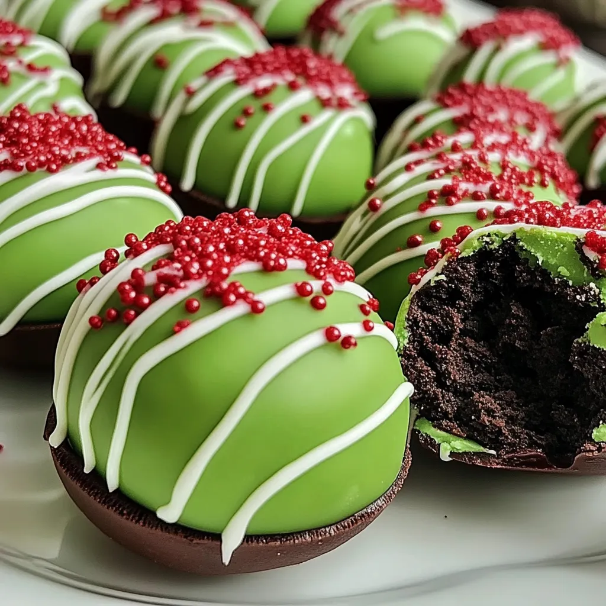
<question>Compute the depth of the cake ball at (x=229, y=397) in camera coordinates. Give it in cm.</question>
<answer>16.5 cm</answer>
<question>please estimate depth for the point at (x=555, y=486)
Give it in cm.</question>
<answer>20.3 cm</answer>
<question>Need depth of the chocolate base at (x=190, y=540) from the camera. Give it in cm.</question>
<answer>16.9 cm</answer>
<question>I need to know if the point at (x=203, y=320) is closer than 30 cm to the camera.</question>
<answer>Yes</answer>
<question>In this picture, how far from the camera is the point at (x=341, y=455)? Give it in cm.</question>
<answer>17.0 cm</answer>
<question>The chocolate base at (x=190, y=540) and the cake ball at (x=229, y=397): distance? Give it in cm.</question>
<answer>2.0 cm</answer>
